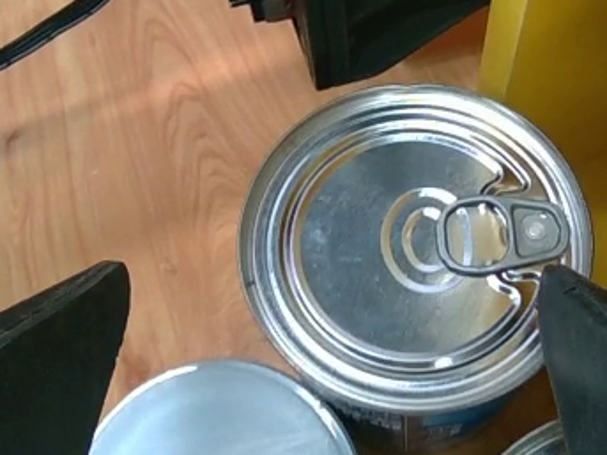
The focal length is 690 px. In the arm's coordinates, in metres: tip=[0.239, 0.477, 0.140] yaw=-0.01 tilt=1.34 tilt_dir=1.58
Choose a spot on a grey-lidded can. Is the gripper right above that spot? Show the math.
Grey-lidded can: at (406, 218)
Where the gripper would land: (334, 303)
Gap right in the picture ≈ 0.018 m
Gap up in the picture ≈ 0.022 m
Picture right, in the arm's axes = (cos(yaw), sin(yaw)) = (cos(-0.01), sin(-0.01)) = (1.000, -0.010)
Picture up, in the arm's axes = (-sin(yaw), cos(yaw)) = (0.010, 1.000)
Move = gap right × picture right + gap up × picture up = 0.018 × (1.000, -0.010) + 0.022 × (0.010, 1.000) = (0.018, 0.022) m
Goal = tip + move = (0.239, 0.477) + (0.018, 0.022) = (0.257, 0.499) m
Length of the move = √(0.018² + 0.022²) = 0.028 m
Lined up (within 0.02 m)? 0.028 ≥ 0.02, so no
